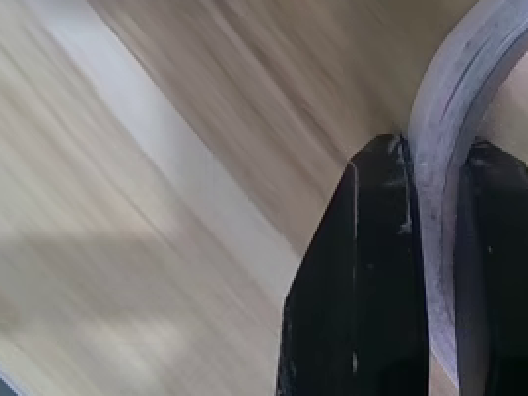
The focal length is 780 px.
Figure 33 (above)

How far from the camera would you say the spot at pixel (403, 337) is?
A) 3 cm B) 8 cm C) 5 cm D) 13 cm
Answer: B) 8 cm
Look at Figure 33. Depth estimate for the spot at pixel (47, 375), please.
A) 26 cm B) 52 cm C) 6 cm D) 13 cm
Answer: D) 13 cm
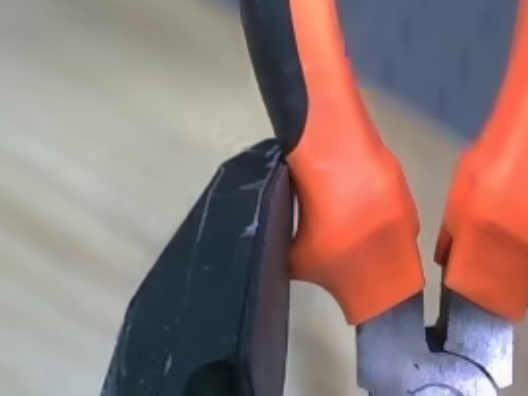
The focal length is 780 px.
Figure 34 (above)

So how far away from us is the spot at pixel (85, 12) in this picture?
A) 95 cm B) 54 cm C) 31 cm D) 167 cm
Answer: C) 31 cm
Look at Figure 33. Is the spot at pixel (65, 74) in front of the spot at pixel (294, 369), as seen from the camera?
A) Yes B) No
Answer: B) No
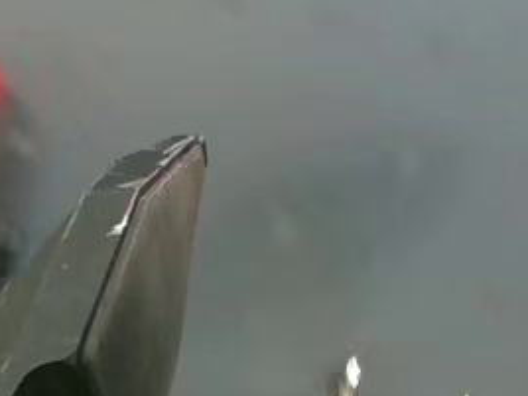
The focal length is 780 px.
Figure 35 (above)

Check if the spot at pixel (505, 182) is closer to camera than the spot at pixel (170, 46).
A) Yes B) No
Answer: A) Yes
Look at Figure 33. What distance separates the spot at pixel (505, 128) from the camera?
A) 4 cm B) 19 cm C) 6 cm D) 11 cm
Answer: D) 11 cm
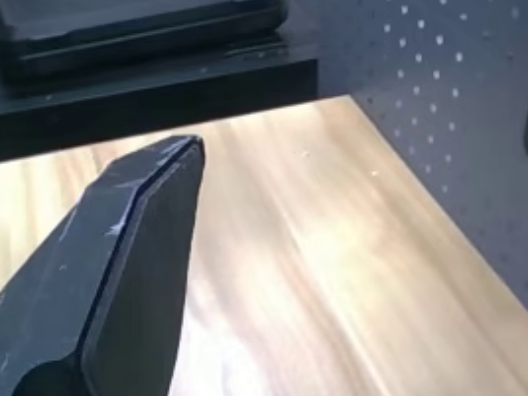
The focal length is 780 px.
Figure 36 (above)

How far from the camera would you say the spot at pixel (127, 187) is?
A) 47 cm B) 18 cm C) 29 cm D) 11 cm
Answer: D) 11 cm
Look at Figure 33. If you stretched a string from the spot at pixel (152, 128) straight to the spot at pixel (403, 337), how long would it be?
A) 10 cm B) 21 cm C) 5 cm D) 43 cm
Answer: C) 5 cm
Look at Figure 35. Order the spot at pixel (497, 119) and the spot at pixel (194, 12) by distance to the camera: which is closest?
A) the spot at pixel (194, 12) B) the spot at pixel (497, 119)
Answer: B) the spot at pixel (497, 119)
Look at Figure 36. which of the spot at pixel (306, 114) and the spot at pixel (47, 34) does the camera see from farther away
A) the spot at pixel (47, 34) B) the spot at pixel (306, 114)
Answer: A) the spot at pixel (47, 34)
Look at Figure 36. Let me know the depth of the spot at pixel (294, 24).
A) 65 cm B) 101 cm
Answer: B) 101 cm
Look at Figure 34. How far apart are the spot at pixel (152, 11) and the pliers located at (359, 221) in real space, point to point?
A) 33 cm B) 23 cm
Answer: B) 23 cm
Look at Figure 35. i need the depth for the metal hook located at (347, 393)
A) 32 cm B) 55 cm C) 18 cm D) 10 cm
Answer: C) 18 cm
